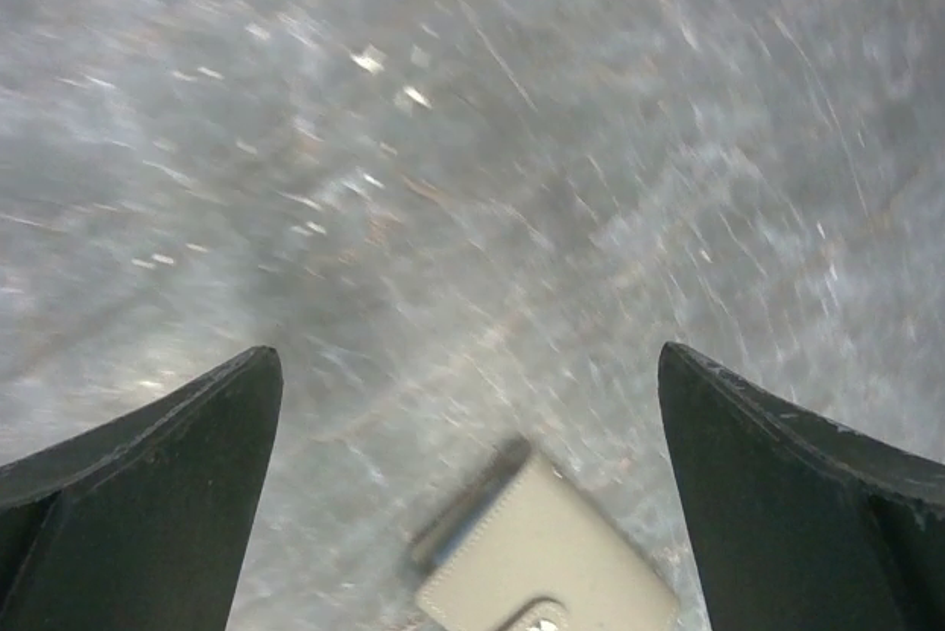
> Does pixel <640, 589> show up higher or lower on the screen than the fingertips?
lower
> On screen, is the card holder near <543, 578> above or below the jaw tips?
below
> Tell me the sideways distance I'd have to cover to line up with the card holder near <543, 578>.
right: 1.3 inches
